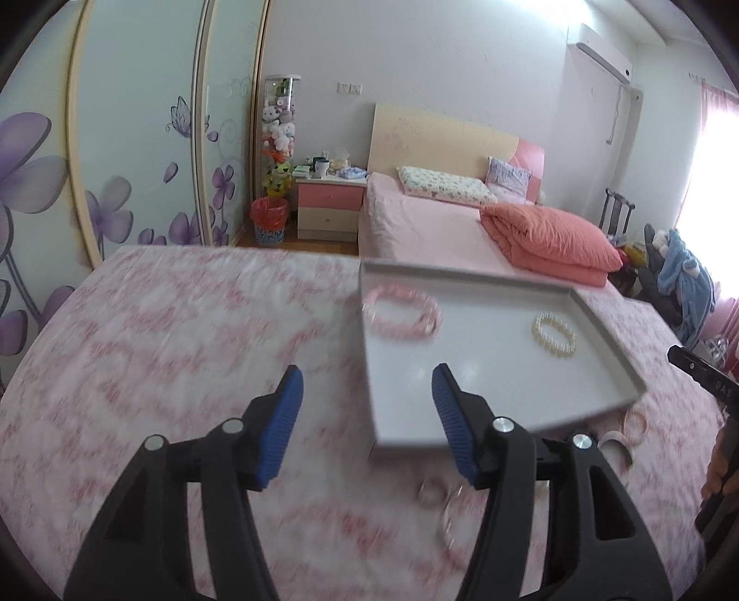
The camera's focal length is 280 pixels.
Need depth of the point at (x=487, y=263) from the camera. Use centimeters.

113 cm

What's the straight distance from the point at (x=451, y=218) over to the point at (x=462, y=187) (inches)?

16 in

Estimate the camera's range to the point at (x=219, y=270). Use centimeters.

33 cm

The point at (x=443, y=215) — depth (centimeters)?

148 cm

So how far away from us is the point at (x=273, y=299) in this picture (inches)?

12 in

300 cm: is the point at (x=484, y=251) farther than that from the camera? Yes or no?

No

